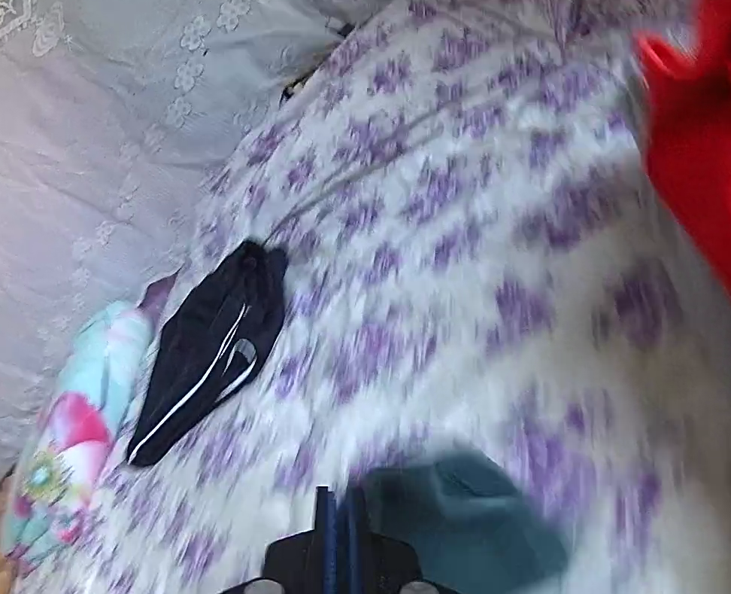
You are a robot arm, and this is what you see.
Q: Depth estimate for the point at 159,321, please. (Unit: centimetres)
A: 80.7 centimeters.
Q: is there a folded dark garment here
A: Yep.
